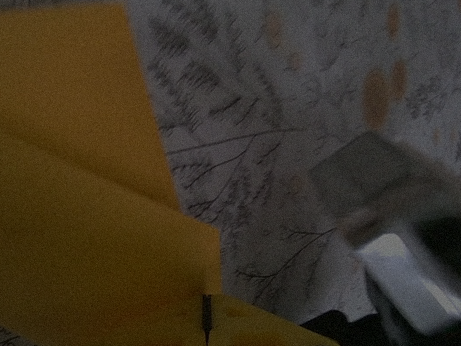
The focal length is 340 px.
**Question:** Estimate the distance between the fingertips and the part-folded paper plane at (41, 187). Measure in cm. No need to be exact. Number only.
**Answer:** 5

